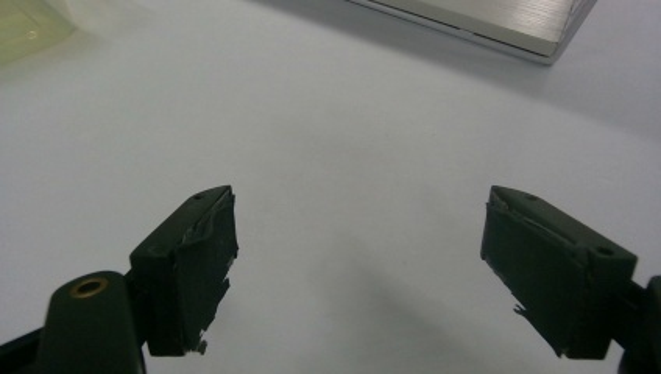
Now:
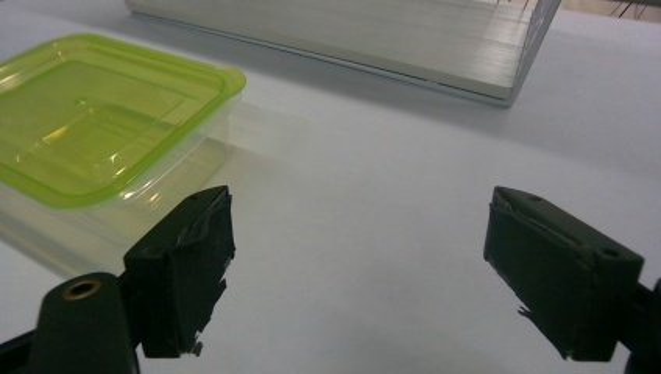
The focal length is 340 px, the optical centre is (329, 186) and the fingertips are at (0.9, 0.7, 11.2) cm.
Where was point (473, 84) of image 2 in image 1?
[511, 36]
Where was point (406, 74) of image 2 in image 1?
[435, 19]
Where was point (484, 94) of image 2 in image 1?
[523, 48]
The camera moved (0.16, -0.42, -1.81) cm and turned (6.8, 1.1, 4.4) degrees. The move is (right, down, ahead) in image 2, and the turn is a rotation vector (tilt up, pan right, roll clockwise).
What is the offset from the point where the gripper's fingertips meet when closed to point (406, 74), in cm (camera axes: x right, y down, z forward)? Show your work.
Same point in image 1: (435, 19)
Lens distortion: small
With the camera's turn undone = (435, 19) rotated by (-6.8, -1.1, -4.4) degrees = (412, 60)
Shift in y = 60 - 74 = -14 px
Pixels from centre = 60 - 186 = -126 px
Depth = (focal length * move down - pixels from centre * move ahead) / shift = (340 * (-0.42) - (-126) * (-1.81)) / (-14) = (-142.8 - 228.06) / (-14) = -370.86 / (-14) = 26.5 cm
Right of the camera = (x - centre x) * depth / focal length = (406 - 329) * 26.5 / 340 = 6.0 cm
Down from the camera = (y - centre y) * depth / focal length = (74 - 186) * 26.5 / 340 = -8.7 cm
Offset = (right, down, depth) - fingertips = (6.0, -8.7, 26.5) - (0.9, 0.7, 11.2) = (5.1, -9.4, 15.3) cm
Would the fingertips close on that exact spot? no
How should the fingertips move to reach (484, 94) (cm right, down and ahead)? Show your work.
Same point in image 1: (523, 48)
Lens distortion: small
With the camera's turn undone = (523, 48) rotated by (-6.8, -1.1, -4.4) degrees = (498, 81)
Shift in x = 498 - 484 = 14 px
Pixels from centre = 498 - 329 = 169 px
Depth = (focal length * move right - pixels from centre * move ahead) / shift = (340 * 0.16 - 169 * (-1.81)) / 14 = (54.4 - (-305.89)) / 14 = 360.29 / 14 = 25.7 cm
Right of the camera = (x - centre x) * depth / focal length = (484 - 329) * 25.7 / 340 = 11.7 cm
Down from the camera = (y - centre y) * depth / focal length = (94 - 186) * 25.7 / 340 = -7.0 cm
Offset = (right, down, depth) - fingertips = (11.7, -7.0, 25.7) - (0.9, 0.7, 11.2) = (10.8, -7.7, 14.5) cm
Would the fingertips close on that exact spot? no
